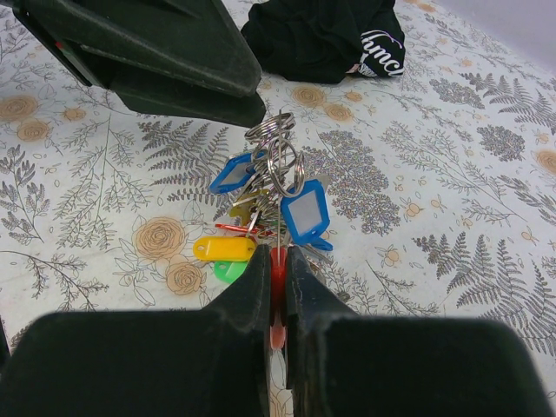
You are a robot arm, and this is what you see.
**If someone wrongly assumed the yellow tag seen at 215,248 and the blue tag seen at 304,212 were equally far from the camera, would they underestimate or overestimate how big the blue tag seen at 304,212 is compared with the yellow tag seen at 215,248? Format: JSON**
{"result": "overestimate"}

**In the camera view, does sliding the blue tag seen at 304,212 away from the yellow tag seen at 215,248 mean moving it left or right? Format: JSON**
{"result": "right"}

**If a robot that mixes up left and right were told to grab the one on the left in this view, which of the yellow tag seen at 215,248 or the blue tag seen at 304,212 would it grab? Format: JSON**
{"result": "the blue tag"}

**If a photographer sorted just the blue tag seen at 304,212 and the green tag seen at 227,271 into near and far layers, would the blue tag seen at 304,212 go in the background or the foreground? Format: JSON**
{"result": "the foreground"}

